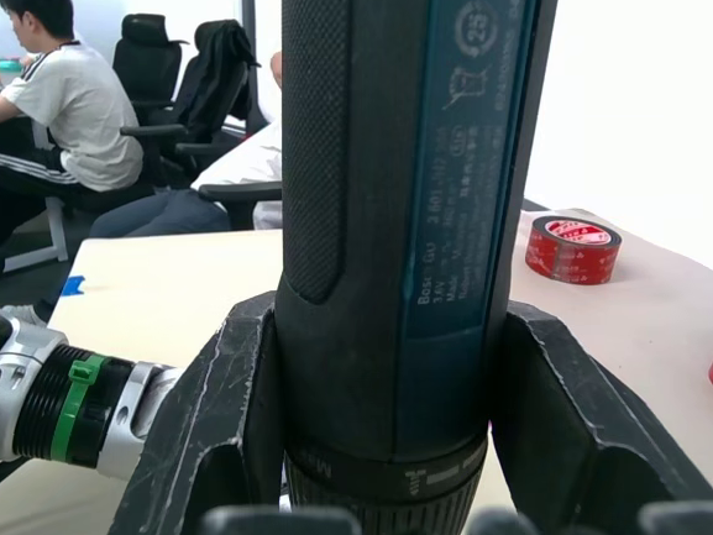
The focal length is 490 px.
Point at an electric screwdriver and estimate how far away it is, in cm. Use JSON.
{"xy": [405, 52], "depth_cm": 5.3}
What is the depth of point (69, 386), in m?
0.23
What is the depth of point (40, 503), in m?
0.27
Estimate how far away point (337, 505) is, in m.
0.08
